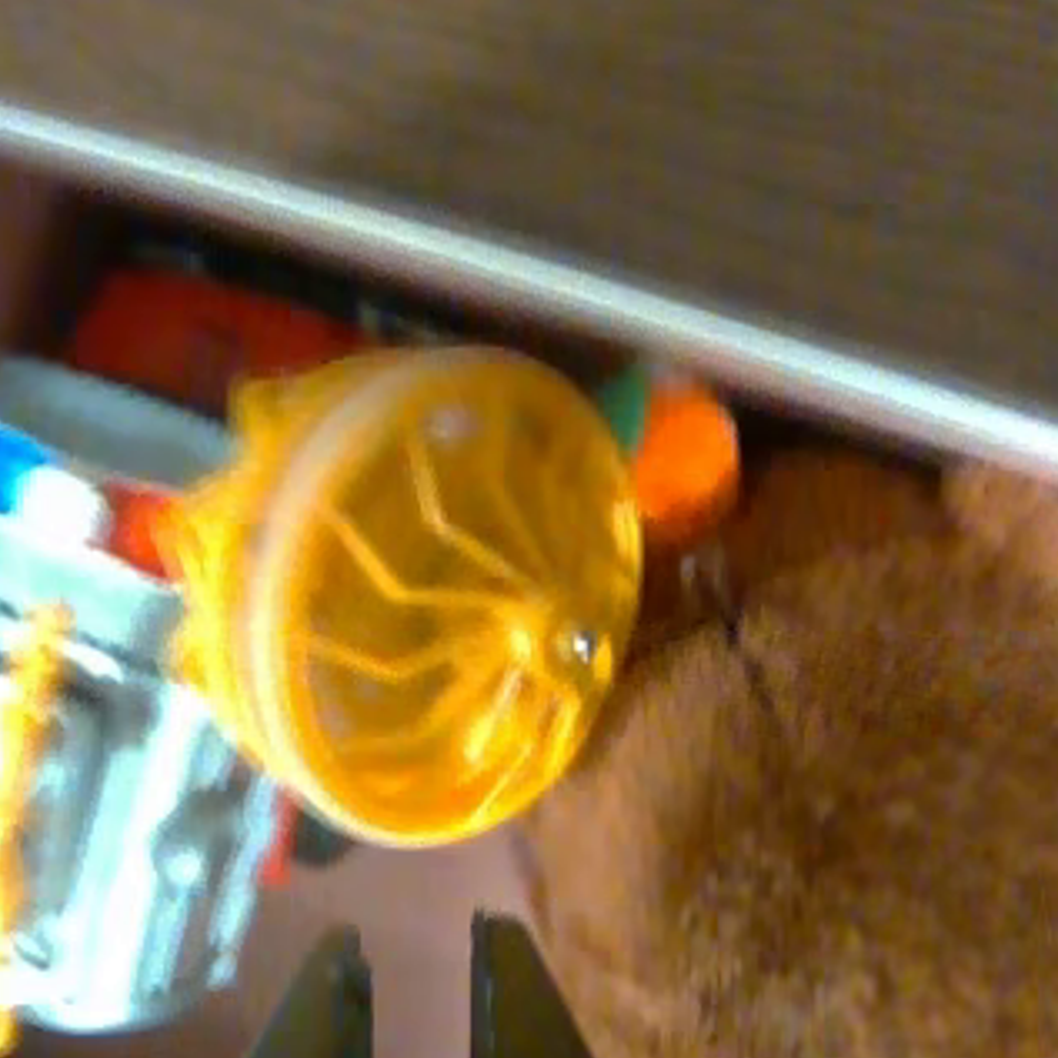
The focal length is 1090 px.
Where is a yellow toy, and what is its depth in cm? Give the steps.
Position in the image: (402, 555)
Edges: (376, 356), (442, 842)
Span in the image = √((442 − 376)² + (842 − 356)²) = 490 px
Real span ≈ 5.1 cm
Distance = focal length × real span ÷ span in the image = 1090 × 5.1 ÷ 490 = 11.3 cm
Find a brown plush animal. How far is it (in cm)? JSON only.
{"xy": [936, 962], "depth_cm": 10.1}
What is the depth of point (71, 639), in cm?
12.2
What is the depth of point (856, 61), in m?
0.159
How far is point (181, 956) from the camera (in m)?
0.140
